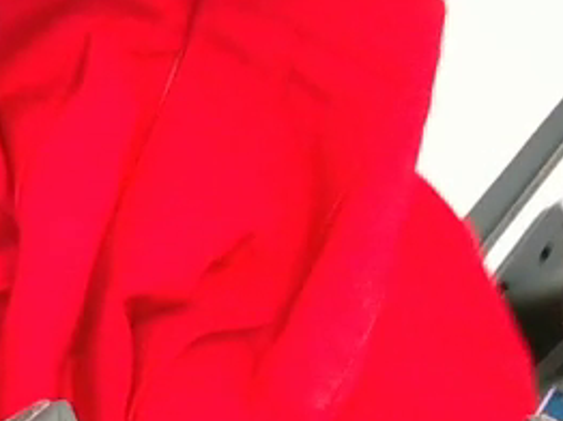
[request] What is the distance between the camera and pixel (417,205)?
[reply] About 41.1 cm
[request] Which sits further from the lens, pixel (338,63) or pixel (542,340)?
[reply] Pixel (542,340)
[request] Say how far pixel (56,334) is from pixel (525,239).
[reply] About 33.7 cm
